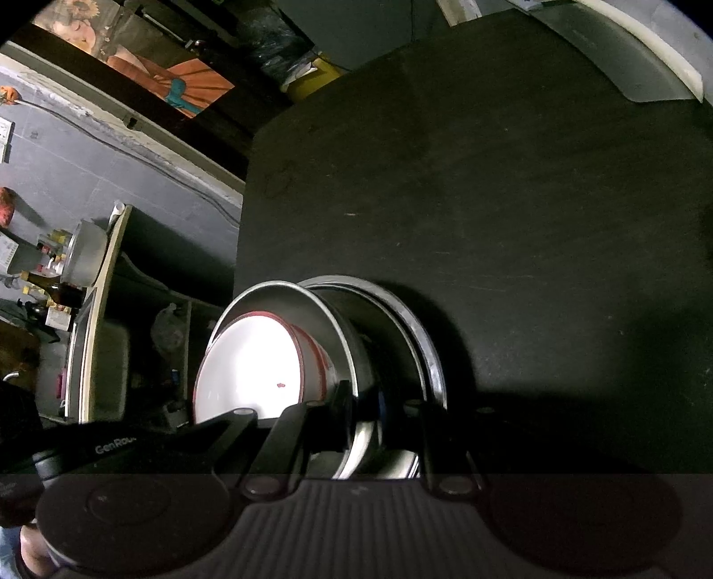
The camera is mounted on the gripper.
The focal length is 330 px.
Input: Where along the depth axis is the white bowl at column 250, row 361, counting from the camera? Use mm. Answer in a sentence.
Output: From the look of it, the white bowl at column 250, row 361 is 151 millimetres from the camera.
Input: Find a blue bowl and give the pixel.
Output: I don't see any blue bowl in this image.
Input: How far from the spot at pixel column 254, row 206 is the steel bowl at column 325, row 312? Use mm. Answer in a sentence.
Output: The direct distance between the steel bowl at column 325, row 312 and the spot at pixel column 254, row 206 works out to 252 millimetres.
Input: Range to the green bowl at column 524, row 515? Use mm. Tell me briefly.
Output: There isn't a green bowl in this view.
